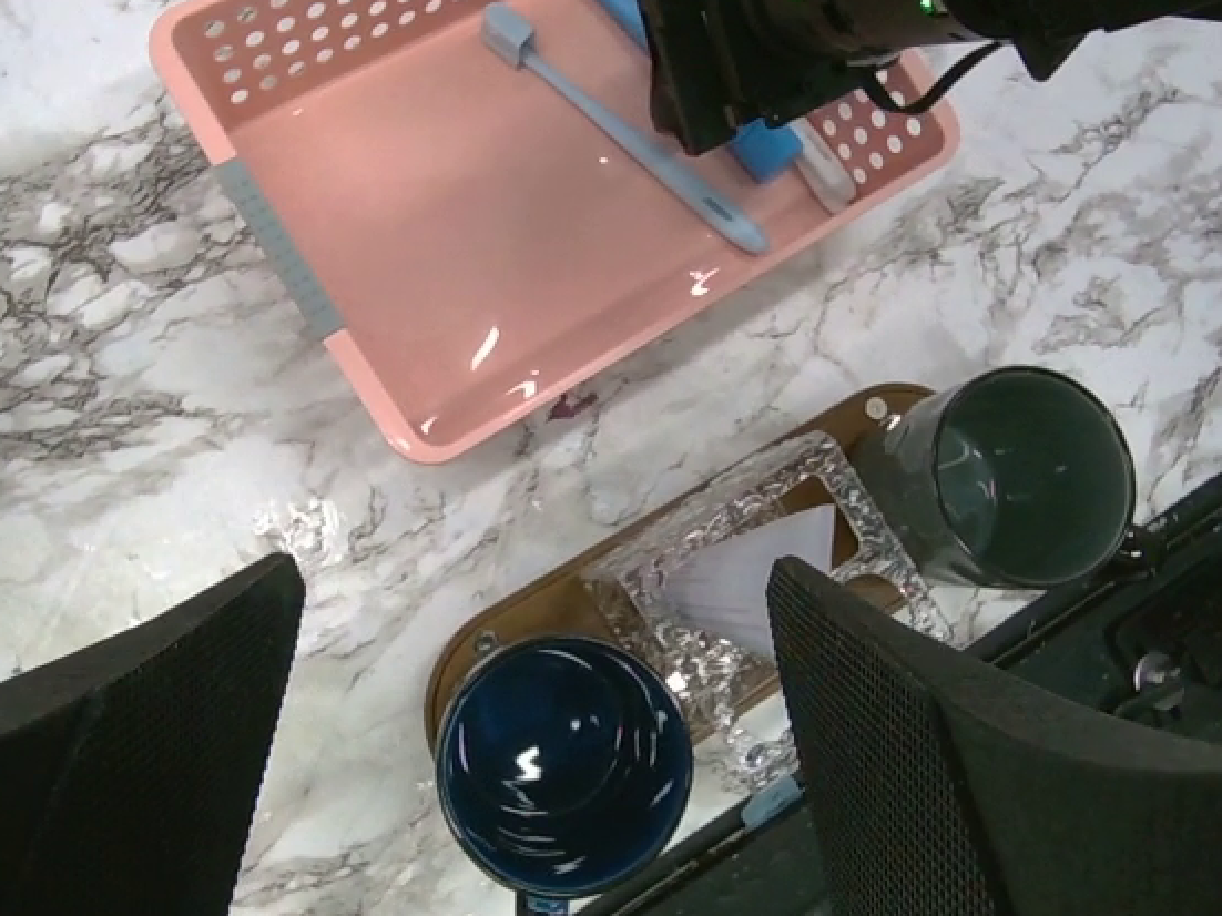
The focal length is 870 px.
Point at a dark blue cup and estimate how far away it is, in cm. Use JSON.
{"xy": [562, 737], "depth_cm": 37.9}
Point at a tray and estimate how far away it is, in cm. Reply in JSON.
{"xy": [553, 604], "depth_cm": 39.0}
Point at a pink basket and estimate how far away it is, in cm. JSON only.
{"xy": [469, 245], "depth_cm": 43.0}
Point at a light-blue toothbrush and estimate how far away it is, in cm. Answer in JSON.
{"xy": [508, 34], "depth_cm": 42.6}
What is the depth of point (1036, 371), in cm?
34.8
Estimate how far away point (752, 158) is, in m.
0.445
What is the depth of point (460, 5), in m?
0.434
